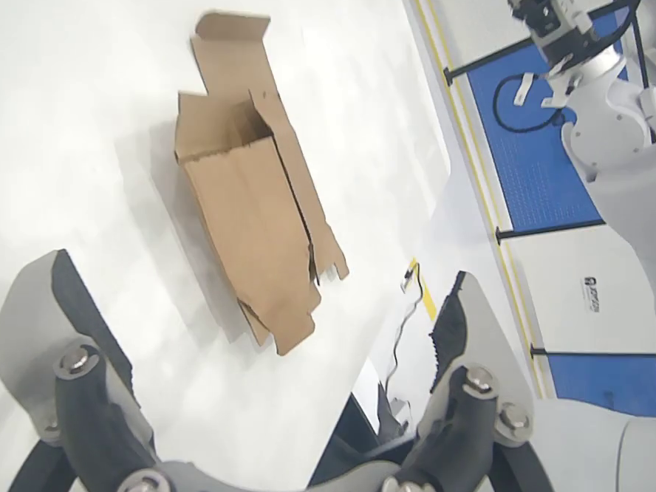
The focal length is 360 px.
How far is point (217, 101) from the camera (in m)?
0.218
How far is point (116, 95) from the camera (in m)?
0.194
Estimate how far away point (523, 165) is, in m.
2.669
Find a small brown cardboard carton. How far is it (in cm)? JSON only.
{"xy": [239, 156], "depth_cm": 21.5}
